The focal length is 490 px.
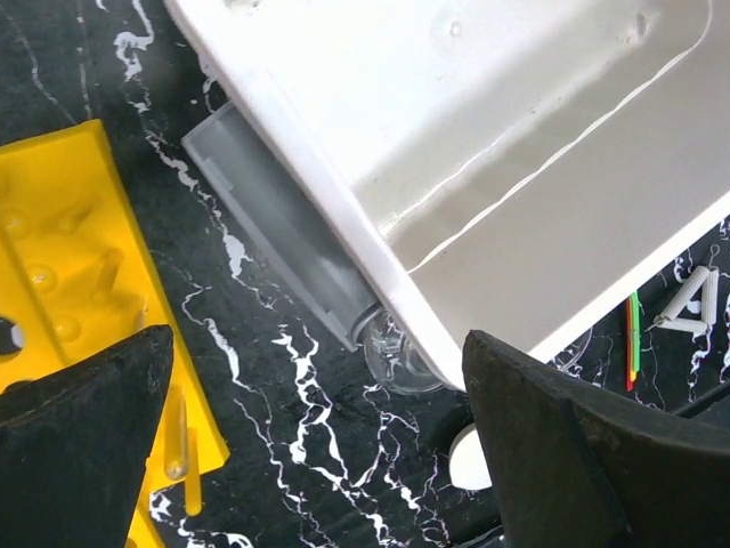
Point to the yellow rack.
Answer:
(19, 251)

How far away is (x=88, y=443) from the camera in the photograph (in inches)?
3.65

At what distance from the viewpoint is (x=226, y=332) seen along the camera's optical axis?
31.7cm

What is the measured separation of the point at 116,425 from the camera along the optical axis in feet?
0.347

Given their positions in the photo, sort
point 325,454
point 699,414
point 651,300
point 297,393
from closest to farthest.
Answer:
point 297,393 < point 325,454 < point 651,300 < point 699,414

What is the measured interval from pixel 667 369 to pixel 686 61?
0.276 metres

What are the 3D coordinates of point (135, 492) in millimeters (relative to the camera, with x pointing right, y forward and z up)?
(-57, 117, -54)

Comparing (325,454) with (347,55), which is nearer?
(347,55)

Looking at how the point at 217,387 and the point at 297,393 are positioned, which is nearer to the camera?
the point at 217,387

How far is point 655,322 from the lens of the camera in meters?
0.448

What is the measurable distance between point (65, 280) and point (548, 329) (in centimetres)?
24.9

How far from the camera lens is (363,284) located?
19.1cm

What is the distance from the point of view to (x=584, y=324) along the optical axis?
0.736 ft

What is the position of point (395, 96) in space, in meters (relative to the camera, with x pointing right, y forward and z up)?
(0.018, 0.305, 0.108)

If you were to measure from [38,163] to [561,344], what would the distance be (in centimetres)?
26.8

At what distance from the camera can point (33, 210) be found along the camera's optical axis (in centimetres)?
24.3

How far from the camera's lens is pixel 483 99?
1.073ft

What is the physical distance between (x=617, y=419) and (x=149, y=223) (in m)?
0.263
